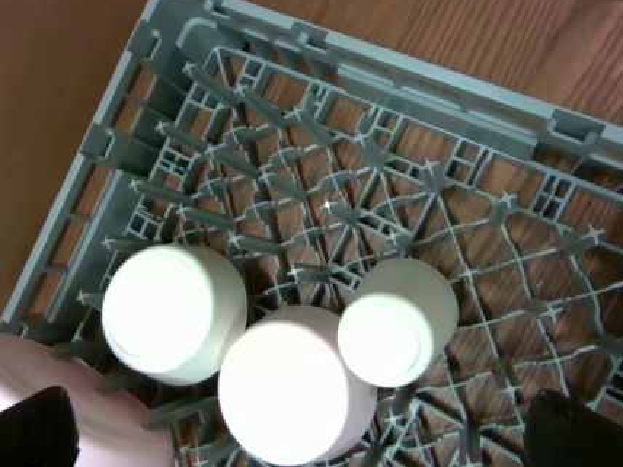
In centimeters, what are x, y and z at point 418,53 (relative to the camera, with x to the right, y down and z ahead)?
(9.3, -15.8, 41.6)

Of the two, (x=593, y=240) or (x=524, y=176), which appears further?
(x=524, y=176)

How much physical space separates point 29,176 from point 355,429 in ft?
1.257

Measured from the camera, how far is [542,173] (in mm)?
374

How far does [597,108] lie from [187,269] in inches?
13.42

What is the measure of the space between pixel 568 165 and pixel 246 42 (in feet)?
0.985

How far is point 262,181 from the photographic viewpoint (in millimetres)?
436

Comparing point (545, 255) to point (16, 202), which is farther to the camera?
point (16, 202)

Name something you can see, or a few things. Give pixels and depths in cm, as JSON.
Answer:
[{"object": "rack", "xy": [536, 272], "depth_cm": 36.7}]

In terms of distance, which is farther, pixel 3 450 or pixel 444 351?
pixel 444 351

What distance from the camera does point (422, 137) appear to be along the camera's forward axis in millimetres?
405

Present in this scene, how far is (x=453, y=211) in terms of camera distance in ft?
1.283

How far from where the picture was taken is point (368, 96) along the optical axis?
1.319 ft

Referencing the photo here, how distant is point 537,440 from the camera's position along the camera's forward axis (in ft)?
0.300

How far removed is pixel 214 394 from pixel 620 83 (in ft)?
1.382

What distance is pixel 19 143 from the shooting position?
1.414 ft

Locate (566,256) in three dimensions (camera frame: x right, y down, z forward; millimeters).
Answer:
(191, 18, 357)

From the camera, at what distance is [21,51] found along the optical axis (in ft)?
1.312
